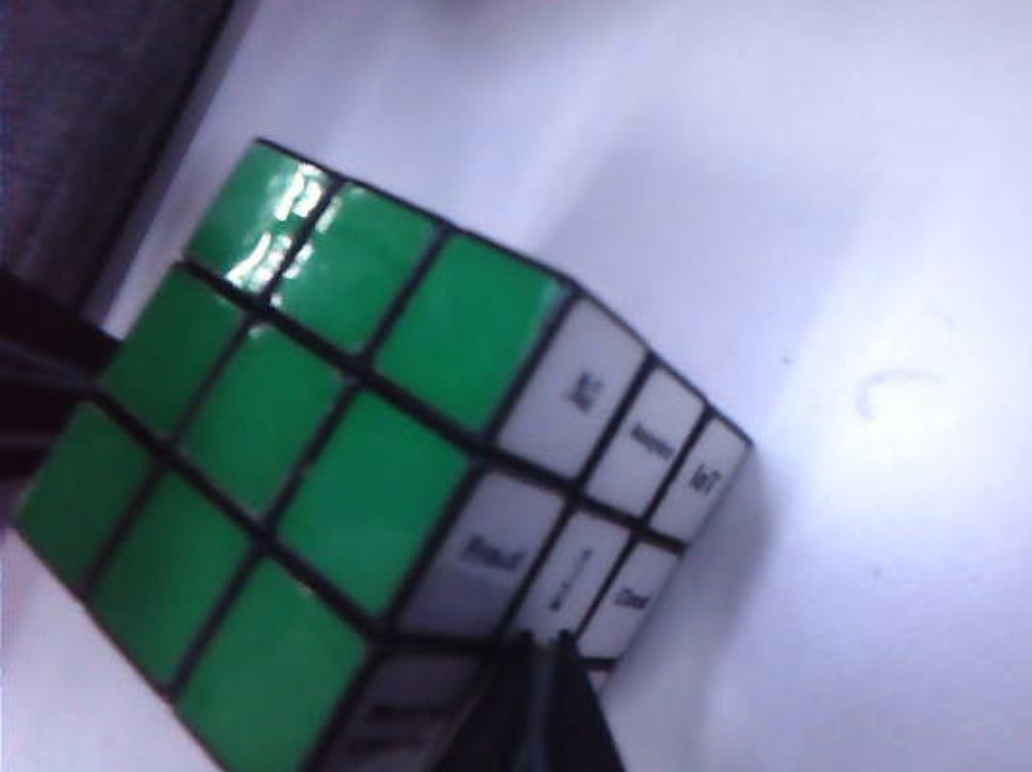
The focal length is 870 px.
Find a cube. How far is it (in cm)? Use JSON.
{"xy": [369, 454], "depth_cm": 8.2}
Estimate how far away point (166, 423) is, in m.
0.094
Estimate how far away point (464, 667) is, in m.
0.087
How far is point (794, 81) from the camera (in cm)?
15.0
